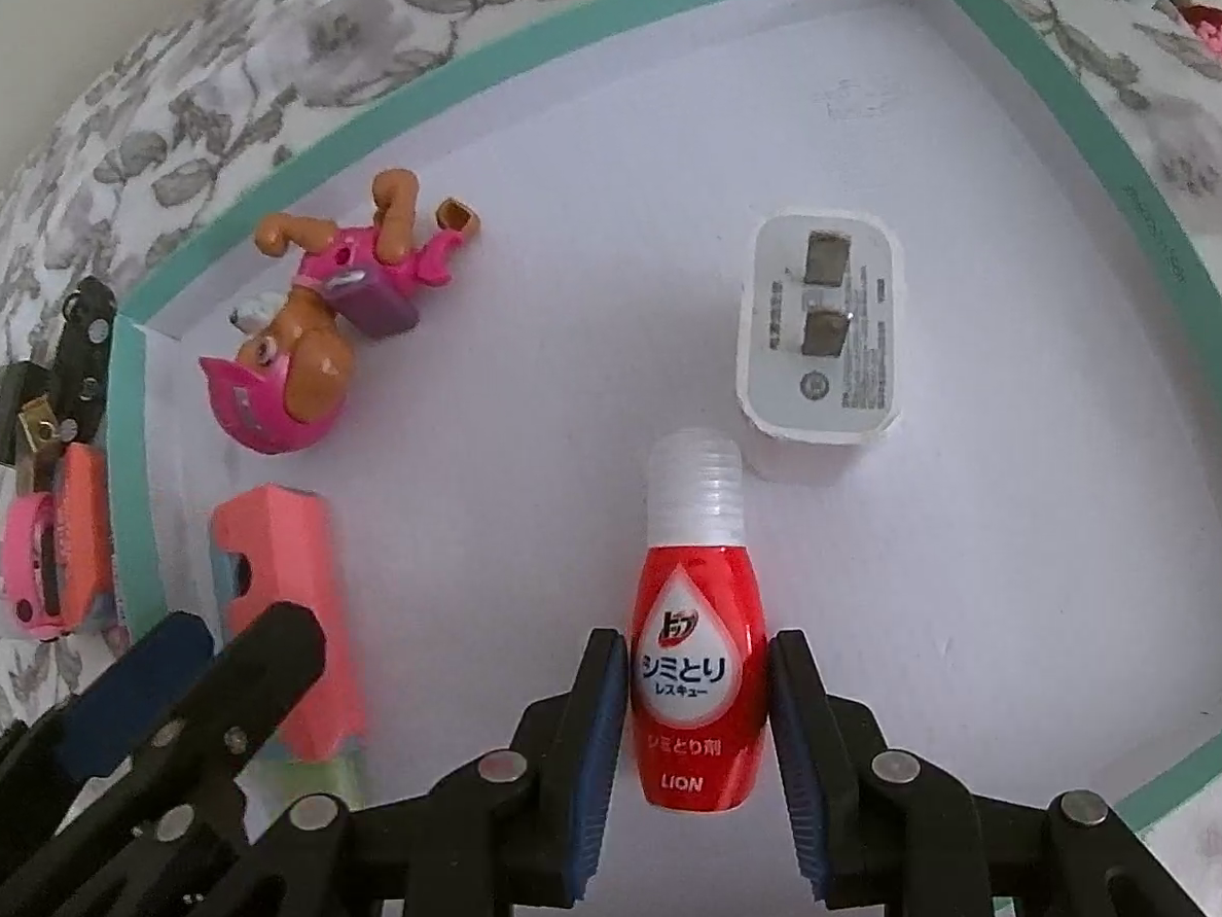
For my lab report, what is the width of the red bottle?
2.4 centimeters
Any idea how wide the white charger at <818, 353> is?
2.6 centimeters
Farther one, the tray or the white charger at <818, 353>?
The tray
